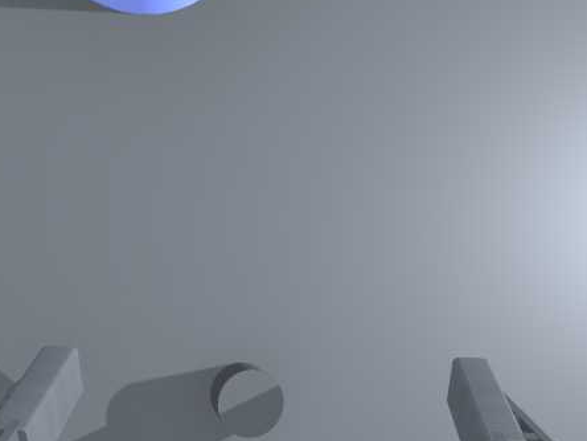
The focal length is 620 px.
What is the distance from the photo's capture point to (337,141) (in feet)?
0.61

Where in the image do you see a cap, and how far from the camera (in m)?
(246,400), 0.156 m

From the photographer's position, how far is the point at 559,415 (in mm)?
196

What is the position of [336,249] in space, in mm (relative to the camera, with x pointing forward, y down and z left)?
(183, 9, -13)

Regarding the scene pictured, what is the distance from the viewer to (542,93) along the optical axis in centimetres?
20.7

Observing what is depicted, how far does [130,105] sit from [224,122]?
0.086 feet

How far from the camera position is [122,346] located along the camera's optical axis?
0.17 metres

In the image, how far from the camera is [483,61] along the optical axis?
0.20 metres

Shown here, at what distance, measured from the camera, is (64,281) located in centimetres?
16.4

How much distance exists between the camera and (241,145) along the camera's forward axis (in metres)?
0.18

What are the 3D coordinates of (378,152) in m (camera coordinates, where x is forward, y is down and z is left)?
(0.190, -0.021, -0.026)

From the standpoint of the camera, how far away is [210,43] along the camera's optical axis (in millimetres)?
181
